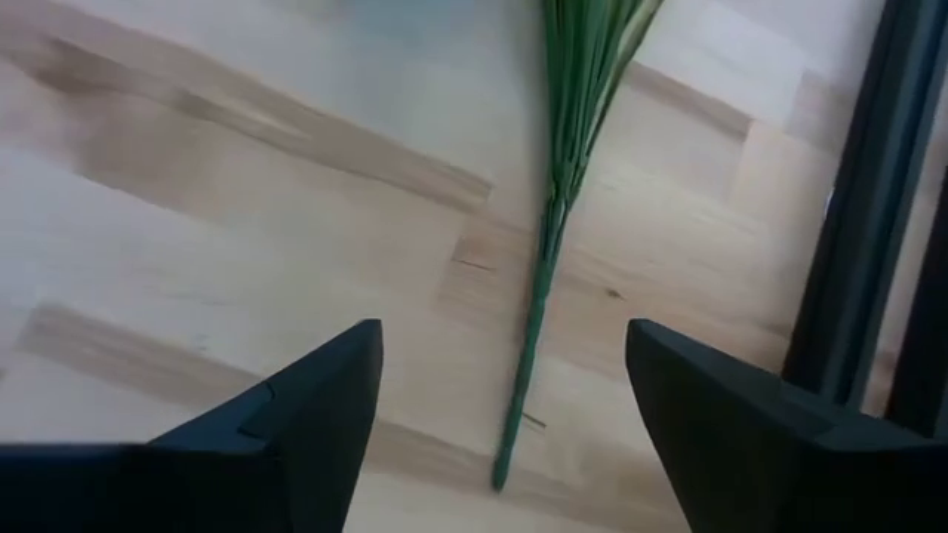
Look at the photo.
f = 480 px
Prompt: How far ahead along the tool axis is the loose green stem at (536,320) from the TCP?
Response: Around 7.2 centimetres to go.

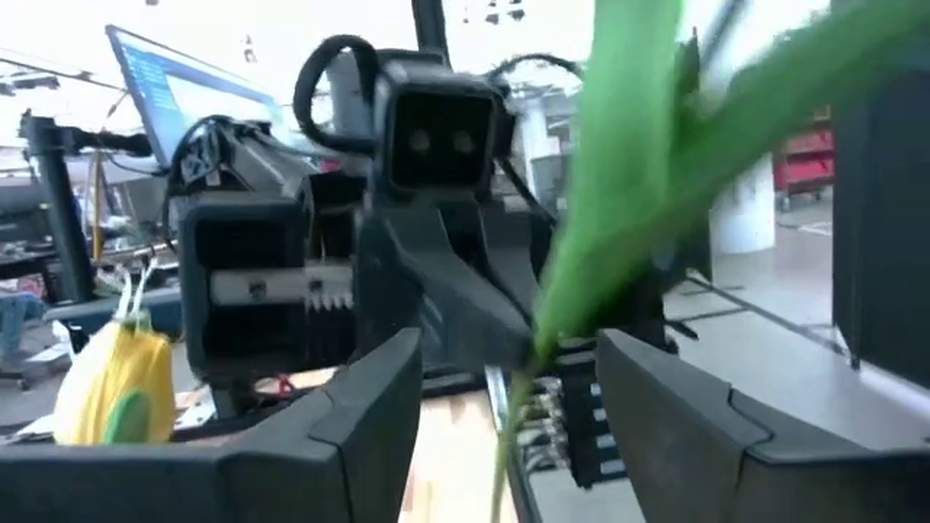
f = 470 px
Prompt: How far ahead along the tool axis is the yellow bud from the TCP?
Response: Around 4.0 centimetres to go.

